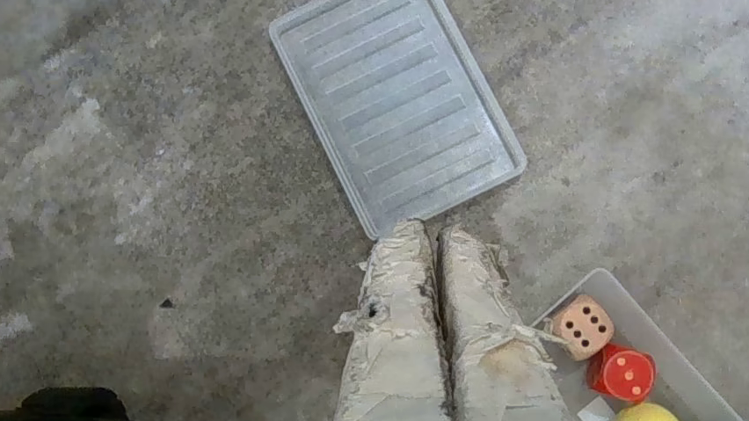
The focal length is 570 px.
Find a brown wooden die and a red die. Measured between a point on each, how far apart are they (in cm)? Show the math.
Brown wooden die: at (582, 323), depth ≈ 52.1 cm
Red die: at (621, 369), depth ≈ 51.6 cm
Difference in the image plane ≈ 5.4 cm
Depth difference = 52.1 - 51.6 = 0.5 cm
Straight-line distance = sqrt(difference in the image plane^2 + depth difference^2) = sqrt(5.4^2 + 0.5^2) = 5.4 cm
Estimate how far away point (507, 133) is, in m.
0.585
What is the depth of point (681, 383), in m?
0.512
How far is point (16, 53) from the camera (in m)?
0.629
